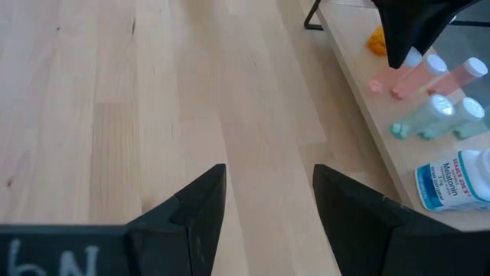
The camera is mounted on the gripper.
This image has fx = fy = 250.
- If the camera swivels sideways, in which direction, left or right, does the white cap at (412, 61) get centred before it is lost?
- Right.
- If the gripper slid straight sideways into the white cap at (412, 61), which side of the white cap at (412, 61), as the camera sees it, would take the hit, left or right?
- Left.
